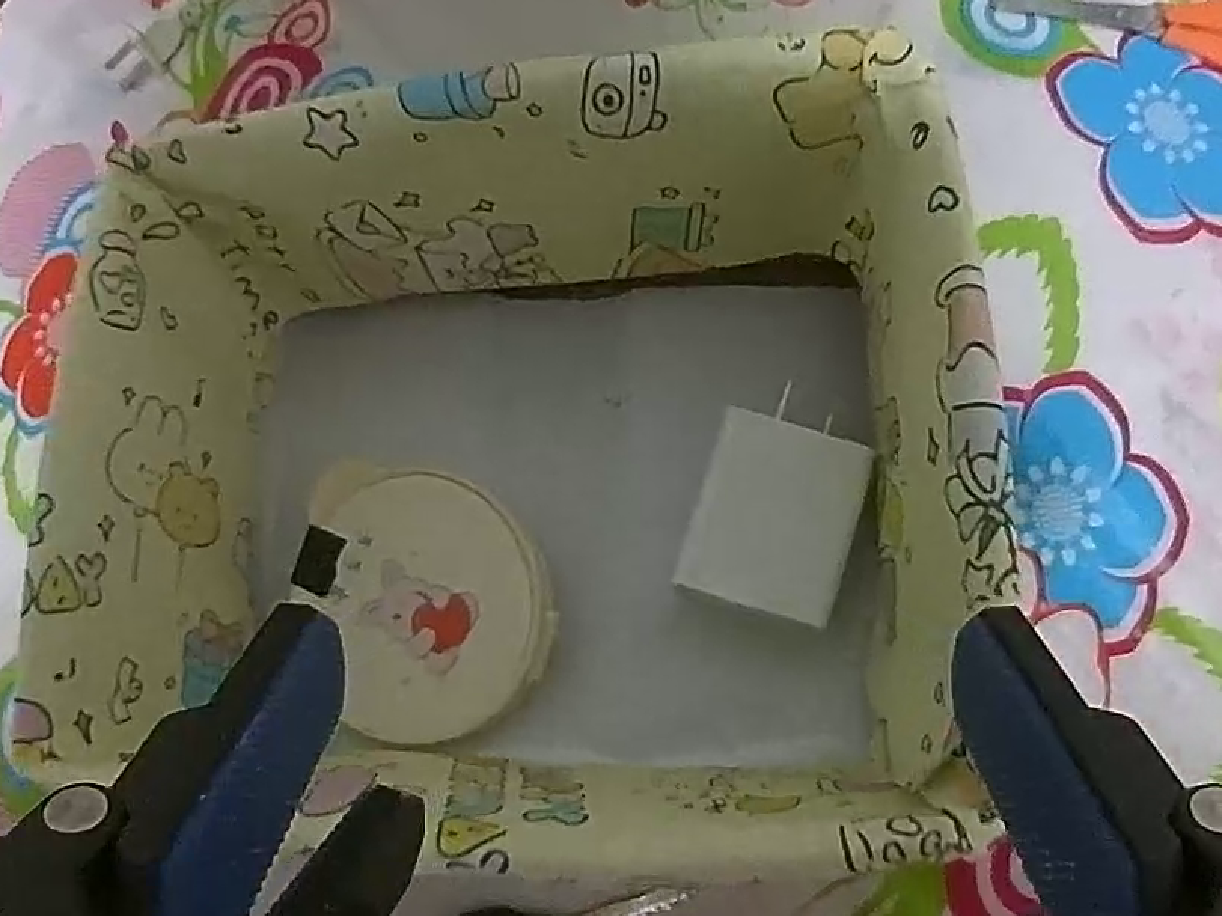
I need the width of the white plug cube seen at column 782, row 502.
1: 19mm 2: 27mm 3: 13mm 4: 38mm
4: 38mm
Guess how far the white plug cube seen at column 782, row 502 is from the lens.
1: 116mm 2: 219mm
2: 219mm
